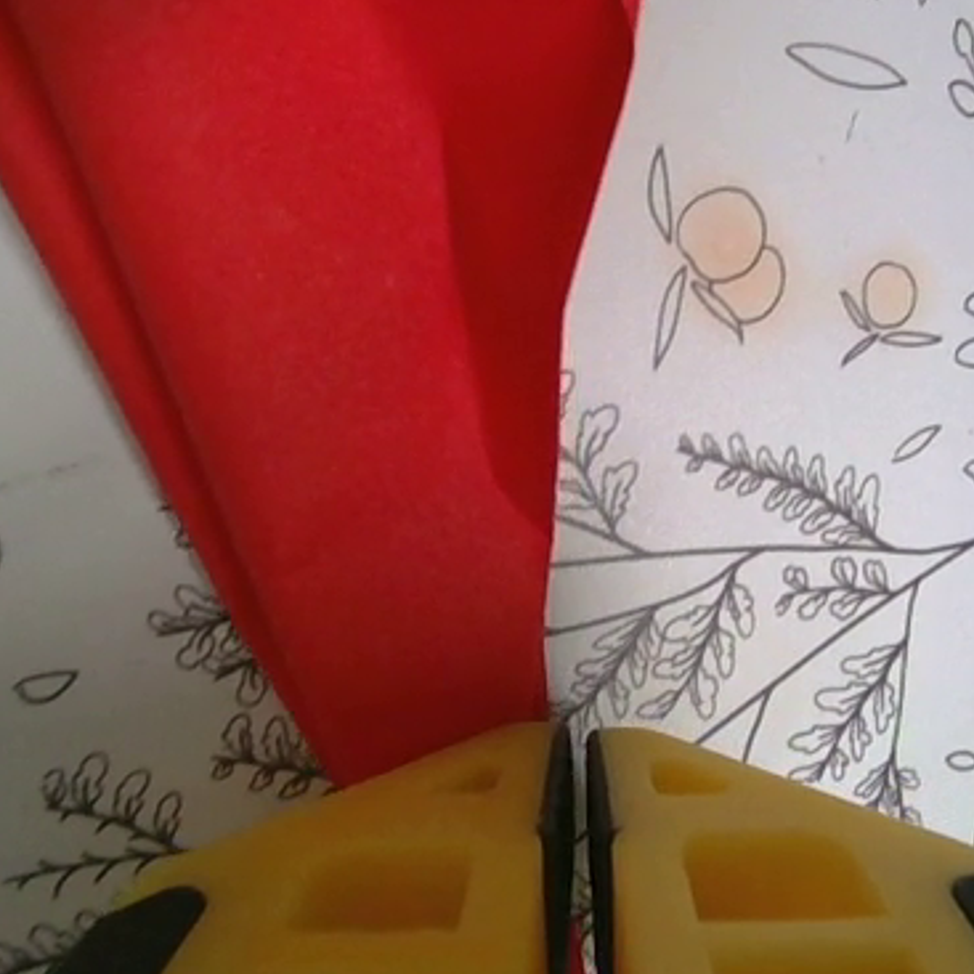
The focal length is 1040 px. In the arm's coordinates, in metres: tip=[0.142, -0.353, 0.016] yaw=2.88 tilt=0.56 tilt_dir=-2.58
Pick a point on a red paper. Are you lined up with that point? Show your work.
Red paper: at (311, 155)
Where the gripper would land: (568, 763)
Gap right in the image ≈ -0.023 m
Gap up in the image ≈ 0.054 m
Image right, in the arm's axes = (cos(yaw), sin(yaw)) = (cos(2.88), sin(2.88)) = (-0.966, 0.259)
Image up, in the arm's axes = (-sin(yaw), cos(yaw)) = (-0.259, -0.966)
Move = gap right × image right + gap up × image up = -0.023 × (-0.966, 0.259) + 0.054 × (-0.259, -0.966) = (0.008, -0.058) m
New position = tip + move = (0.142, -0.353) + (0.008, -0.058) = (0.150, -0.411) m
Distance to move = √(0.008² + (-0.058)²) = 0.059 m
Lined up (within 0.02 m)? 0.059 ≥ 0.02, so no
